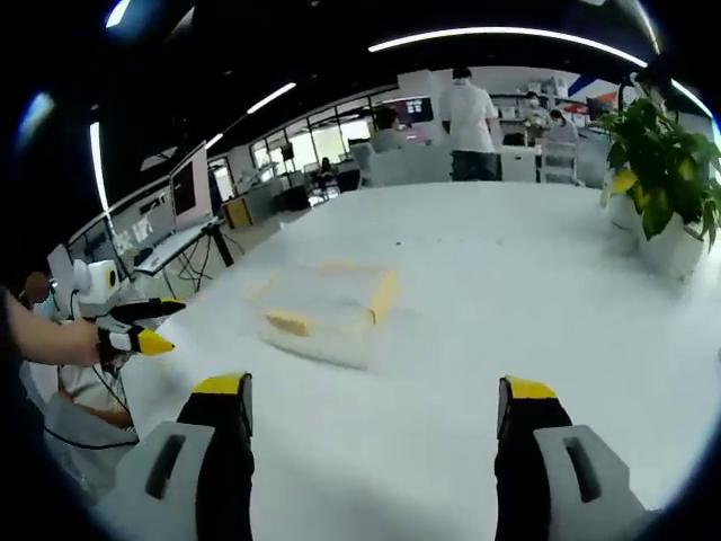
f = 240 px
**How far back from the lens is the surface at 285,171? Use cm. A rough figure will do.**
491cm

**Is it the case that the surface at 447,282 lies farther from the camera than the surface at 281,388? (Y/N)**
Y

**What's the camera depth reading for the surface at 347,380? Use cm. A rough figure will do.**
24cm

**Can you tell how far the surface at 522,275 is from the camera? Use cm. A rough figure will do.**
32cm

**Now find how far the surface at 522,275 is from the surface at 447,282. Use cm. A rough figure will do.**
12cm

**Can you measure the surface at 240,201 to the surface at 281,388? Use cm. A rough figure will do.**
510cm

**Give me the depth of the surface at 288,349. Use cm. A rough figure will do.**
30cm

